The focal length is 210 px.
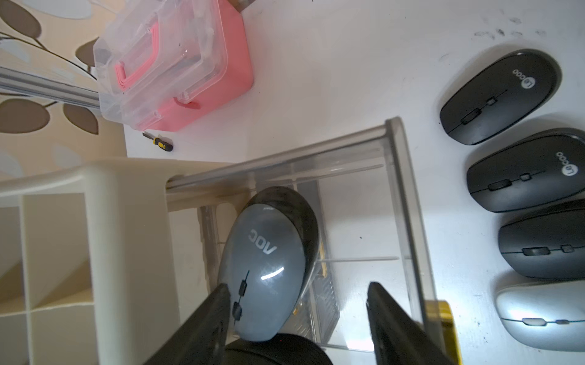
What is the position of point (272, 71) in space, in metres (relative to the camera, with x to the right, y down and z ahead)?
(-0.034, -0.173, 0.342)

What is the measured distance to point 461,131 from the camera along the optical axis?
0.705ft

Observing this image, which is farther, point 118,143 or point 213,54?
point 118,143

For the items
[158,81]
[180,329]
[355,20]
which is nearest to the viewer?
[180,329]

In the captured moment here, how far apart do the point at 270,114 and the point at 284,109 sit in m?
0.026

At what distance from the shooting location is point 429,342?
65mm

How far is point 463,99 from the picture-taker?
209 mm

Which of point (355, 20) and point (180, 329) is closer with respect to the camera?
point (180, 329)

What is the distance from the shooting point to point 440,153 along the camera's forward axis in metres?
0.237

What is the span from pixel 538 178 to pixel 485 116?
0.220ft

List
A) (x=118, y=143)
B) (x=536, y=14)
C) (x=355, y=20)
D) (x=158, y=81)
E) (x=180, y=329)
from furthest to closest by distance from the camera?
(x=118, y=143) > (x=158, y=81) > (x=355, y=20) > (x=536, y=14) > (x=180, y=329)

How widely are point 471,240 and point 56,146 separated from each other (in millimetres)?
844

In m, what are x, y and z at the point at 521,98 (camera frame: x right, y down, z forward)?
(0.210, -0.072, 0.185)

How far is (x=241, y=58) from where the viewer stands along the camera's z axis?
0.344 metres

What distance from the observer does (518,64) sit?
0.608ft

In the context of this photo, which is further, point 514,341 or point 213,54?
point 213,54

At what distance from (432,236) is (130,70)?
0.485m

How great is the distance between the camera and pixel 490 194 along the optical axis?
20.5 centimetres

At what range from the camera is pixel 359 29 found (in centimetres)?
27.6

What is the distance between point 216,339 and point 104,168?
102mm

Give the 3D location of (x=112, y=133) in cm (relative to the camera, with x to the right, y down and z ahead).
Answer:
(-52.4, -13.4, 60.0)

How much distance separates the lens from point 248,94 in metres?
0.366

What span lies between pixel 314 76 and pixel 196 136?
0.883ft
